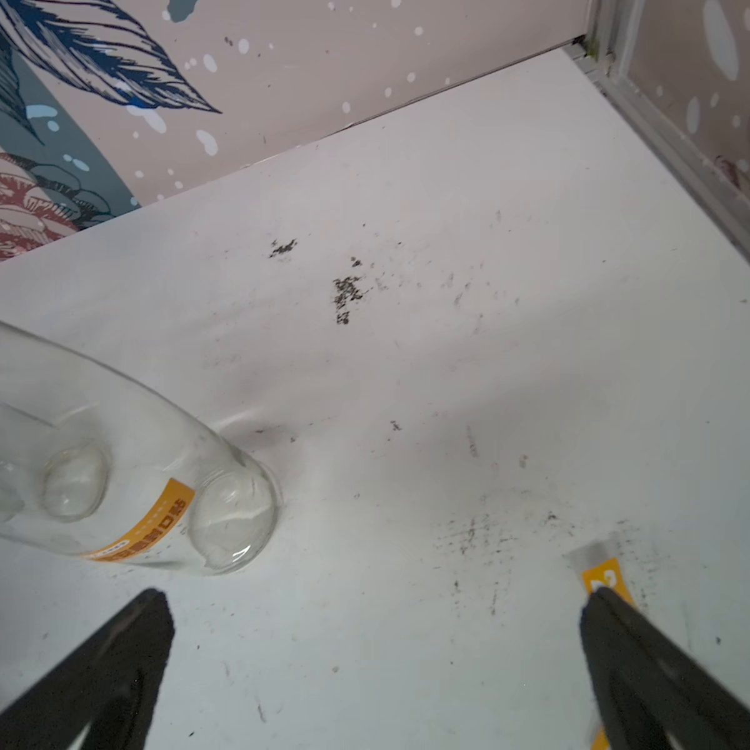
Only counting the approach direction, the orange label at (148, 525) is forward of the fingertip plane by 73 mm.
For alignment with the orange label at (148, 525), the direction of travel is left.
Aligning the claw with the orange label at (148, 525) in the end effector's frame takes 101 mm to the left and 51 mm down.
